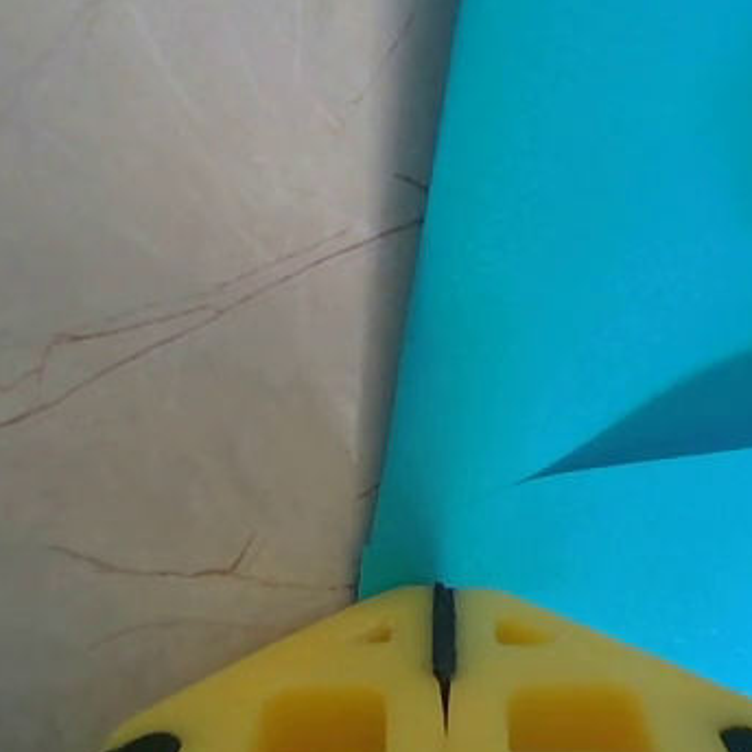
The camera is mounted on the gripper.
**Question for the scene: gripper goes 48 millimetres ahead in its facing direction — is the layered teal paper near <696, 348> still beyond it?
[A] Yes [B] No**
[B]

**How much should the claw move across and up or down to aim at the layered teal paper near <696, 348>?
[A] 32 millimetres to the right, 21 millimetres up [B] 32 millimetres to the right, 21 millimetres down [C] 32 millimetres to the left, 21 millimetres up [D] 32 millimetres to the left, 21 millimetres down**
[A]

